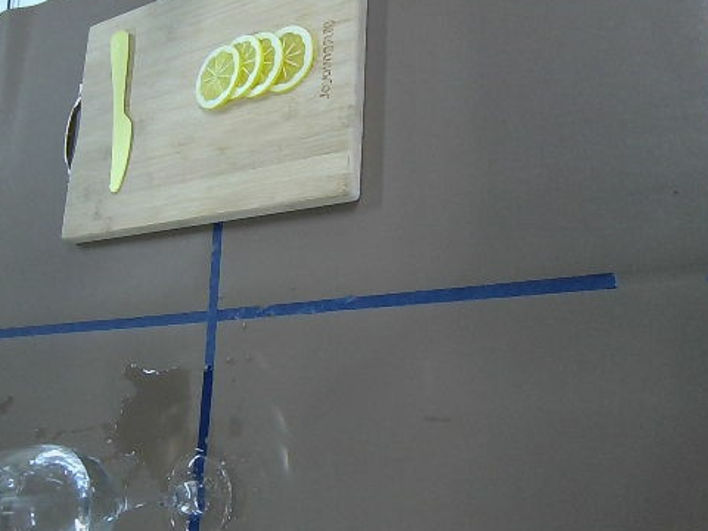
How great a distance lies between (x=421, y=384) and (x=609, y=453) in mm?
129

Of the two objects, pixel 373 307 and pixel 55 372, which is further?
pixel 55 372

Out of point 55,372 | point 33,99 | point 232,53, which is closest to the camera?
point 232,53

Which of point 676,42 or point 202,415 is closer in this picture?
point 676,42

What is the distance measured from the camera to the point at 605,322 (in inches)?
16.71

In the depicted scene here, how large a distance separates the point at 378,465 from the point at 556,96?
11.19 inches

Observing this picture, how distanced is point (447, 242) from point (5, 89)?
0.615m

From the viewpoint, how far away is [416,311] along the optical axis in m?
0.487

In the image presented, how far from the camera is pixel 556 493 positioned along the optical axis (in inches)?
16.30

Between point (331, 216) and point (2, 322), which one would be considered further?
point (2, 322)

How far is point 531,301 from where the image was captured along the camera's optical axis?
450 millimetres

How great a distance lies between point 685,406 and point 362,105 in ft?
1.045

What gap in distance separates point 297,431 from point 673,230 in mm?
294

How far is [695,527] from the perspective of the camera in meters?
0.375

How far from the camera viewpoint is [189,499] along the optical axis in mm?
543

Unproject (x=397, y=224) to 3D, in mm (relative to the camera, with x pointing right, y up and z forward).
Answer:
(33, 30, 512)

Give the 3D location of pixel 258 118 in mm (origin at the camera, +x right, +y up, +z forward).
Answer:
(-81, 124, 581)

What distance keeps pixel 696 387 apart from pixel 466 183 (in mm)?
201

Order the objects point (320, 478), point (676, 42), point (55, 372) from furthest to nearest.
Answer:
point (55, 372)
point (320, 478)
point (676, 42)

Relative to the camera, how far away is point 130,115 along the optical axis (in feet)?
2.175

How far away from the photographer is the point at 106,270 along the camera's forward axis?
0.655 m

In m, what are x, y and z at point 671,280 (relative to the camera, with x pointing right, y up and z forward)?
(0.191, -0.009, 0.412)

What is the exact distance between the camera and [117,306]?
2.089ft
